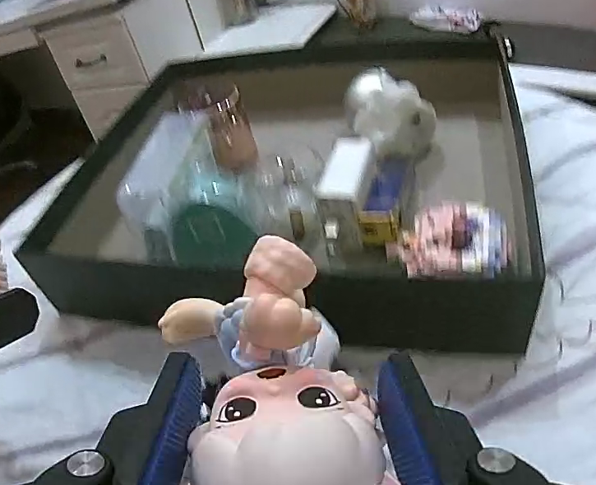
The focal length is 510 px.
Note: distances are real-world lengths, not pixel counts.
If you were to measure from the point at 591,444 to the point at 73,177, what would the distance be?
0.332 metres

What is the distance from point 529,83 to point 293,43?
0.595m

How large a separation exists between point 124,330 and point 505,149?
27.0 cm

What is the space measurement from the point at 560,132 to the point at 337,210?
0.185m

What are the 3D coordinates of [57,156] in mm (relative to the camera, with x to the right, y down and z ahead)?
(-1037, -369, 1993)

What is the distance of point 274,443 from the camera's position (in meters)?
0.085

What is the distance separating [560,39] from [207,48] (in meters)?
0.948

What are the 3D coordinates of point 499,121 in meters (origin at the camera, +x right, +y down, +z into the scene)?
(0.150, -0.089, 0.349)

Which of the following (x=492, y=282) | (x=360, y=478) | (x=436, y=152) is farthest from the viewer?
(x=436, y=152)

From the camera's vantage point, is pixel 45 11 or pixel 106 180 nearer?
pixel 106 180

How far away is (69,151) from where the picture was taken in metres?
1.992

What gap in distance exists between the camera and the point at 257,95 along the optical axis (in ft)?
1.357

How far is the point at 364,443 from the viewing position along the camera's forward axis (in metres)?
0.091

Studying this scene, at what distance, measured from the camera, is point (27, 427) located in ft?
0.775

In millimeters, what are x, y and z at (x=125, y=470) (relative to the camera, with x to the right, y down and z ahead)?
(-28, 38, 74)

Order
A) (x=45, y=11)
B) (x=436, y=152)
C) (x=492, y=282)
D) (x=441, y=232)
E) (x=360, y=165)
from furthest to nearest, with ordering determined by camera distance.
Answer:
1. (x=45, y=11)
2. (x=436, y=152)
3. (x=360, y=165)
4. (x=441, y=232)
5. (x=492, y=282)

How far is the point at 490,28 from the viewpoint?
1.121 m

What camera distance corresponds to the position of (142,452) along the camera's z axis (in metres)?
0.079

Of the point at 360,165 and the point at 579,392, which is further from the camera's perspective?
the point at 360,165

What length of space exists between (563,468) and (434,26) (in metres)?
1.248

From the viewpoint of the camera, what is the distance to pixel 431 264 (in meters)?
0.240

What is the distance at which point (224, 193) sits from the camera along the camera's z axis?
0.818ft

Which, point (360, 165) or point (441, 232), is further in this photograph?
point (360, 165)
